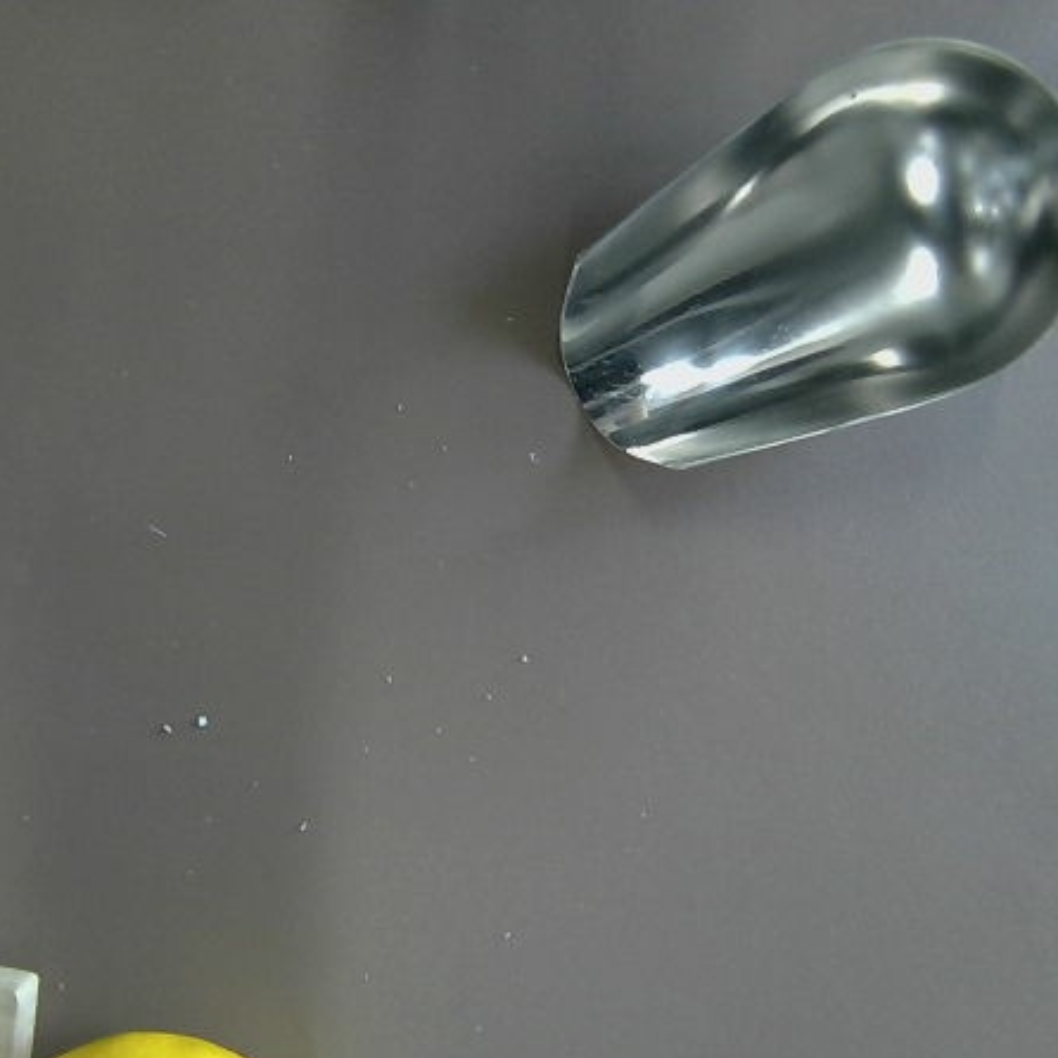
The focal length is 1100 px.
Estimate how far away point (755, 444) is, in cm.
33.4
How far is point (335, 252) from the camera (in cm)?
34.3
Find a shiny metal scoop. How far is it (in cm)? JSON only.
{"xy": [881, 243], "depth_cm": 31.6}
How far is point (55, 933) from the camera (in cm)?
34.7
